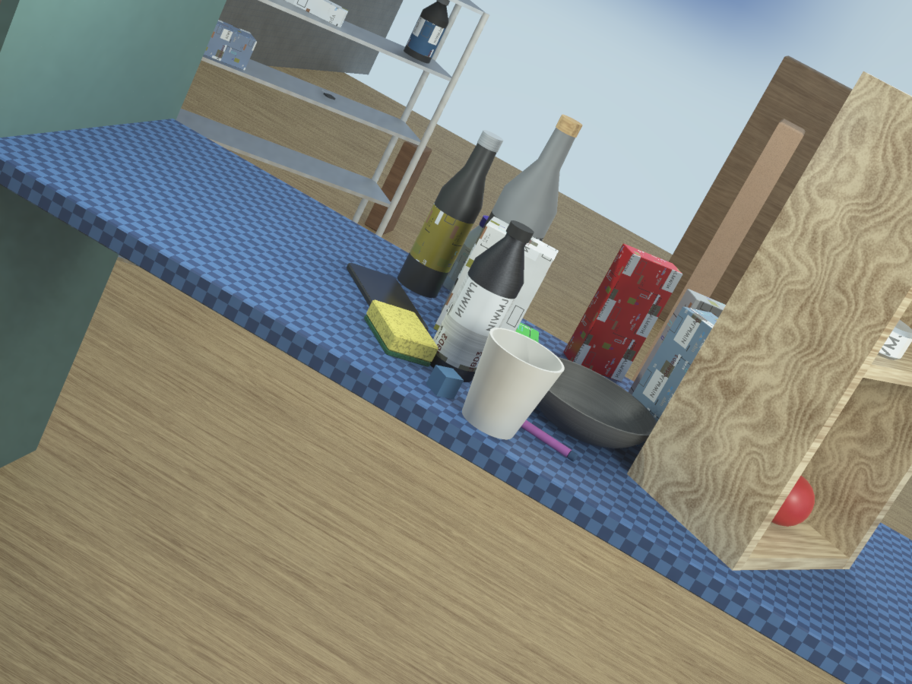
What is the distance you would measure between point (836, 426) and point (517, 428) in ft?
1.399

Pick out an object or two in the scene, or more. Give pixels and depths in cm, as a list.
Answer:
- bottle (449, 222): 181.0 cm
- phone (381, 289): 176.3 cm

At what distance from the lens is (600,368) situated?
189.7 centimetres

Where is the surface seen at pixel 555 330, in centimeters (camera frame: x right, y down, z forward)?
(31.0, -3.4, 426.5)

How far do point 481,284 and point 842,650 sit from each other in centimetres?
55.6

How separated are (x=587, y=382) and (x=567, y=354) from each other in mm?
175

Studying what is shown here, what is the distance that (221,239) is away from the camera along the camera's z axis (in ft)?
5.494

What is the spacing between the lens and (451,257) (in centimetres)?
183.4

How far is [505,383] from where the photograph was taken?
148.1 centimetres

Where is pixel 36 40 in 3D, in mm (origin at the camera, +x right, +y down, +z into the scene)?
(-484, -348, 1591)

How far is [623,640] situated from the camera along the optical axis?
8.585 feet

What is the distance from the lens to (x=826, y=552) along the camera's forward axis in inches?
64.14

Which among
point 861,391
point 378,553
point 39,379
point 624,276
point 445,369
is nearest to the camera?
point 445,369

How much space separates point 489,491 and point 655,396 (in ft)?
4.225

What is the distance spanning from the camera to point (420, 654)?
2.237 m

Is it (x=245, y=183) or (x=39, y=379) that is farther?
(x=39, y=379)

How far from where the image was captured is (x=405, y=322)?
162.7 cm

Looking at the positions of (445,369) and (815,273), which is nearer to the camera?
(815,273)
